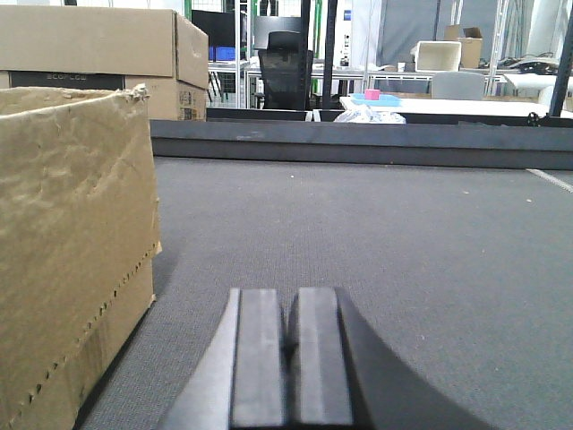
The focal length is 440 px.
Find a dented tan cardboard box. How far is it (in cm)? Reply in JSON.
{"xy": [72, 232], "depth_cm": 25.5}
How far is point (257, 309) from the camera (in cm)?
10.3
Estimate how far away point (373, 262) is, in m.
0.508
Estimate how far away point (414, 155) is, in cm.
95.5
